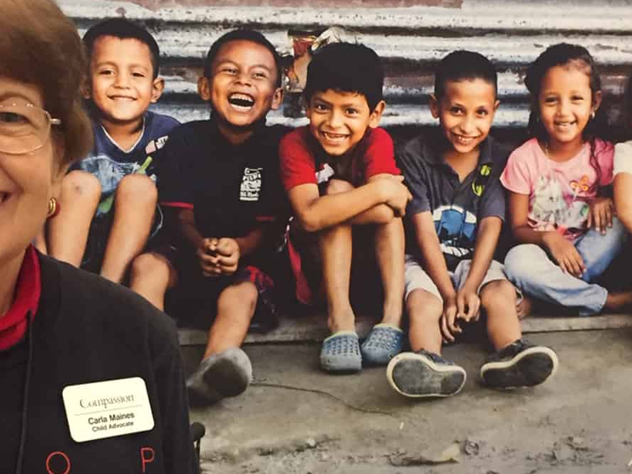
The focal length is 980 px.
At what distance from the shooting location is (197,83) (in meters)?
2.80

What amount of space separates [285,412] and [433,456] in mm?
498

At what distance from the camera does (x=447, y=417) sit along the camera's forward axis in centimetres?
302

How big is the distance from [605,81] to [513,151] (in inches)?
15.3

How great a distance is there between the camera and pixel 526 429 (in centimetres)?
308

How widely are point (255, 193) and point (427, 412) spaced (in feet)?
2.82

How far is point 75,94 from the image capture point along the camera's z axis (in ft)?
3.69

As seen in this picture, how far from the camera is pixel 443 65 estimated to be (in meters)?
2.98

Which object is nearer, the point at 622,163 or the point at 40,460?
the point at 40,460

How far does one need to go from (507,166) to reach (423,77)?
393mm

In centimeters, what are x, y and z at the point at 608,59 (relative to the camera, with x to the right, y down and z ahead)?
(94, -57, 314)

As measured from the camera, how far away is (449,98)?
300 centimetres

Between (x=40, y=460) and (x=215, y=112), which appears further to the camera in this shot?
(x=215, y=112)

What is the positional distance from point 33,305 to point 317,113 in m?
1.85

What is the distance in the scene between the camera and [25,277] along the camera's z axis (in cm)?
115

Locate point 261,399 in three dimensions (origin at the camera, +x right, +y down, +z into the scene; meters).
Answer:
(-0.16, 0.48, 2.87)

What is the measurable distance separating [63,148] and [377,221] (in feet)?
6.17

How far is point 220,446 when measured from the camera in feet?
9.27

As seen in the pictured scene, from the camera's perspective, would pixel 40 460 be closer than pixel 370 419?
Yes

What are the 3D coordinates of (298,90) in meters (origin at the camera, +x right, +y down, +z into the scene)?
(-0.05, -0.43, 2.88)

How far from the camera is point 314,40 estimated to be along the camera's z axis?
9.40 ft
